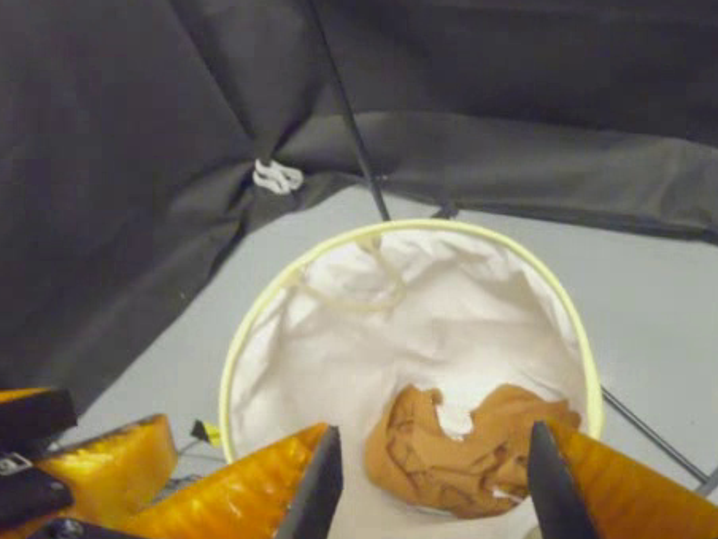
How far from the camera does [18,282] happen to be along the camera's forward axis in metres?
0.90

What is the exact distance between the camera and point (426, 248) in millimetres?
521

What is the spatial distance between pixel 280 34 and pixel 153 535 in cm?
98.4

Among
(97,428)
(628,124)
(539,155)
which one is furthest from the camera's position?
(97,428)

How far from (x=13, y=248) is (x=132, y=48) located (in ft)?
1.69

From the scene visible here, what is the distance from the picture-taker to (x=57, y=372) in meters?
1.01

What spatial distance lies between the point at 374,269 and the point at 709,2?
0.58m

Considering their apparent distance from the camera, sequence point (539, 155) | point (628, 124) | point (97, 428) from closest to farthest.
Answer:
point (628, 124) → point (539, 155) → point (97, 428)

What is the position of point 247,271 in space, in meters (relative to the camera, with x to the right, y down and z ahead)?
(-0.249, 0.006, 1.115)

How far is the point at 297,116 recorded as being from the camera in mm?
1086

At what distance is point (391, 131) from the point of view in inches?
38.30

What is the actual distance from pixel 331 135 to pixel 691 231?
77.9cm

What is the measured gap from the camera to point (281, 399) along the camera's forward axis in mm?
564

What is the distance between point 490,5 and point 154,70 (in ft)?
2.29

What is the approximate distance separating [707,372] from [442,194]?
64.3cm

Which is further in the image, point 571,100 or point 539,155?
point 539,155

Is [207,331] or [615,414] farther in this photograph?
[207,331]

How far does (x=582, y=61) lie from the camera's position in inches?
25.34

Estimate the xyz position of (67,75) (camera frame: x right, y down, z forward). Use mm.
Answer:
(-579, -399, 800)

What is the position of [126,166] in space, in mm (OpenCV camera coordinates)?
(-495, -232, 974)

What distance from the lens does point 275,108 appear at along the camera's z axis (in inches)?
42.77

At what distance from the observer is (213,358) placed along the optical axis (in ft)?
3.33

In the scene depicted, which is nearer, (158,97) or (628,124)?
(628,124)
